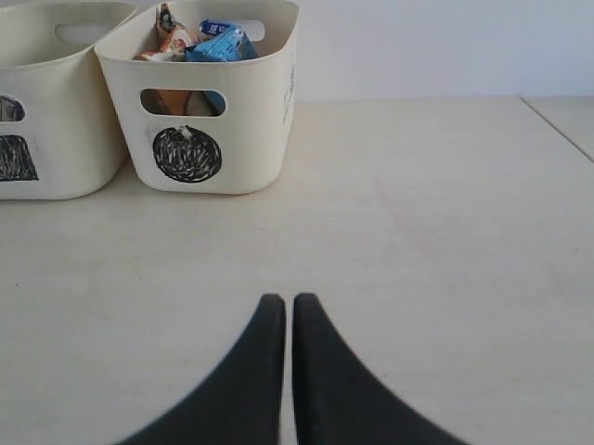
**Which of these two is further from the camera: the table seen at (417,232), the tabletop seen at (556,130)? Tell me briefly.**
That would be the tabletop.

**Give the depth of the spot at pixel (282,159) relative to the camera. I need it in meters. Roughly is fine. Tell me briefly.**
The depth is 0.51 m.

**Which of the spot at pixel (483,108) and the spot at pixel (503,425) is at the front, depth-wise? Tell me briefly.**
Should be the spot at pixel (503,425).

**Is the camera closer to the spot at pixel (324,245) than to the spot at pixel (323,66)? True or false?**
True

**How far is the spot at pixel (423,356) from where the picture was taken, in meters? Roughly is fine. Tell me briefly.**
0.31 m or so.

**Camera distance of the spot at pixel (496,208), in meters? Roughly is fine. Tell me briefly.**
About 0.45 m from the camera.

**Q: distance between the tabletop seen at (556,130) and the table seen at (417,232), in meters? Roughly is fine. Tell me briefly.**
Approximately 0.30 m.

